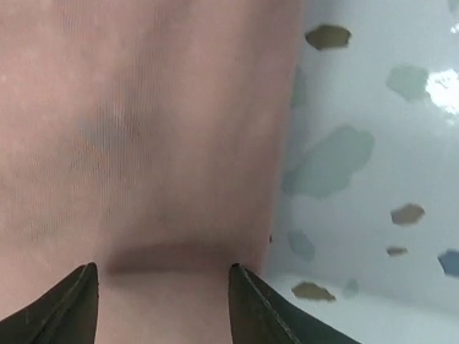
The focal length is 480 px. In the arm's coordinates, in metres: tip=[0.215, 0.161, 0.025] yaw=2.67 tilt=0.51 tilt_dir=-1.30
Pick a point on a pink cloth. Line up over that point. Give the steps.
Pink cloth: pixel (11, 99)
Where the gripper would land: (173, 257)
Gap right in the picture ~ -0.054 m
Gap up in the picture ~ 0.048 m
Picture right, in the arm's axes = (cos(yaw), sin(yaw)) = (cos(2.67), sin(2.67)) = (-0.891, 0.454)
Picture up, in the arm's axes = (-sin(yaw), cos(yaw)) = (-0.454, -0.891)
Move = gap right * picture right + gap up * picture up = -0.054 * (-0.891, 0.454) + 0.048 * (-0.454, -0.891) = (0.026, -0.067) m
Goal = tip + move = (0.215, 0.161) + (0.026, -0.067) = (0.241, 0.094) m
Length of the move = sqrt(0.026**2 + (-0.067)**2) = 0.072 m
Lined up already (within 0.02 m)? 0.072 >= 0.02, so no
